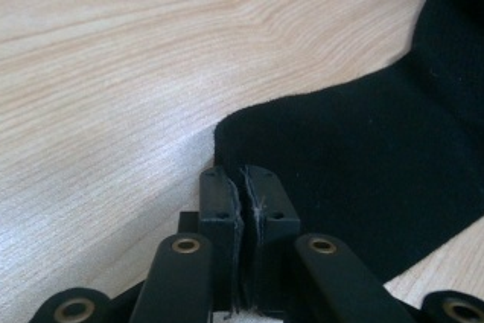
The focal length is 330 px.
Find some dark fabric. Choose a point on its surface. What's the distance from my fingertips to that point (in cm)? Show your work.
Where the fingertips would meet: at (232, 205), depth ≈ 11.4 cm
Dark fabric: at (393, 150), depth ≈ 13.3 cm
Ahead = object depth − fingertip depth = 13.3 − 11.4 = 1.9 cm
Right of the fingertips ≈ 6.7 cm
Down from the fingertips ≈ -2.1 cm
Total distance = √(ahead² + right² + down²) = √(1.9² + 6.7² + (-2.1)²) = 7.3 cm
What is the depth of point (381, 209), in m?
0.112
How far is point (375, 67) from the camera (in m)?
0.167
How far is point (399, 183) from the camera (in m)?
0.123
